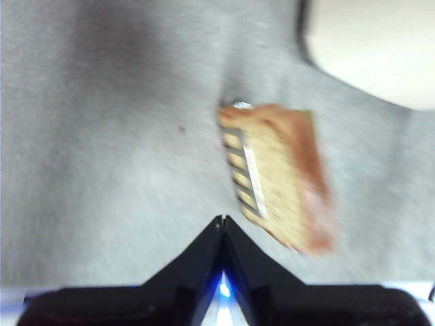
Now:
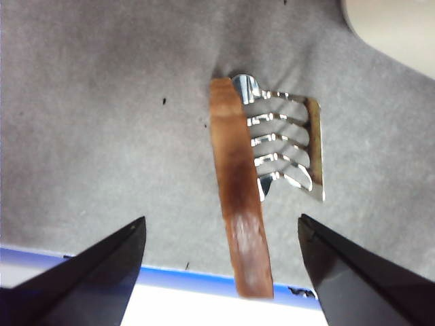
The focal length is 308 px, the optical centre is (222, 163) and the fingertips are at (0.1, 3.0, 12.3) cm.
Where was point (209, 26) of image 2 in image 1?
[212, 66]
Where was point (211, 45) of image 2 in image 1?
[215, 81]
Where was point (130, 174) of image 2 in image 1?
[157, 200]
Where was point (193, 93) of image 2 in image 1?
[204, 121]
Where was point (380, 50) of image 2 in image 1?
[335, 76]
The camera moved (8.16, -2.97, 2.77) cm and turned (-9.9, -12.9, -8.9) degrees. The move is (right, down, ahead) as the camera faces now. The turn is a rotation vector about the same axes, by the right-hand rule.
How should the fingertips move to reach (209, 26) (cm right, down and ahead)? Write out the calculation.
In image 1: (212, 66)
Lens distortion: small
Corrected for the turn = (212, 66) rotated by (9.9, 12.9, 8.9) degrees = (305, 5)
Shift in x = 305 − 209 = 96 px
Pixels from centre = 305 − 222 = 83 px
Depth = (focal length × move right − pixels from centre × move ahead) ÷ shift = (308 × 8.16 − 83 × 2.77) ÷ 96 = (2513.28 − 229.91) ÷ 96 = 2283.37 ÷ 96 = 23.8 cm
Right of the camera = (x − centre x) × depth ÷ focal length = (209 − 222) × 23.8 ÷ 308 = -1.0 cm
Down from the camera = (y − centre y) × depth ÷ focal length = (26 − 163) × 23.8 ÷ 308 = -10.6 cm
Offset = (right, down, depth) − fingertips = (-1.0, -10.6, 23.8) − (0.1, 3.0, 12.3) = (-1.1, -13.6, 11.5) cm
Would closing now pinch that exact spot? no
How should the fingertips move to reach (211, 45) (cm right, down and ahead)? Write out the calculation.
In image 1: (215, 81)
Lens distortion: small
Corrected for the turn = (215, 81) rotated by (9.9, 12.9, 8.9) degrees = (306, 23)
Shift in x = 306 − 211 = 95 px
Pixels from centre = 306 − 222 = 84 px
Depth = (focal length × move right − pixels from centre × move ahead) ÷ shift = (308 × 8.16 − 84 × 2.77) ÷ 95 = (2513.28 − 232.68) ÷ 95 = 2280.6 ÷ 95 = 24.0 cm
Right of the camera = (x − centre x) × depth ÷ focal length = (211 − 222) × 24.0 ÷ 308 = -0.9 cm
Down from the camera = (y − centre y) × depth ÷ focal length = (45 − 163) × 24.0 ÷ 308 = -9.2 cm
Offset = (right, down, depth) − fingertips = (-0.9, -9.2, 24.0) − (0.1, 3.0, 12.3) = (-1.0, -12.2, 11.7) cm
Would closing now pinch that exact spot? no
